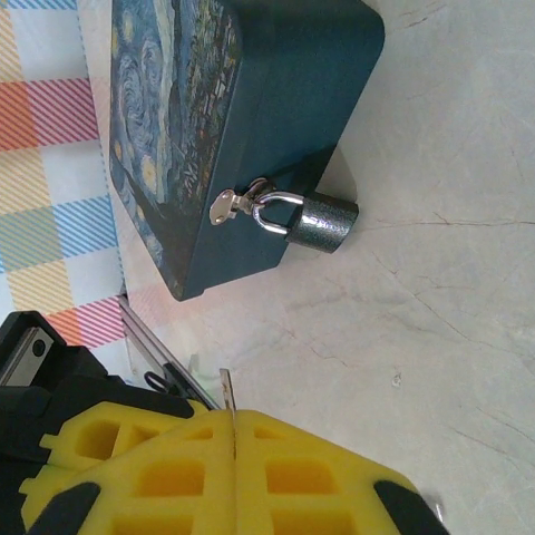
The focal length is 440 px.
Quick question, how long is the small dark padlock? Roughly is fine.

about 50 mm

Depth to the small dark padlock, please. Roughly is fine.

about 217 mm

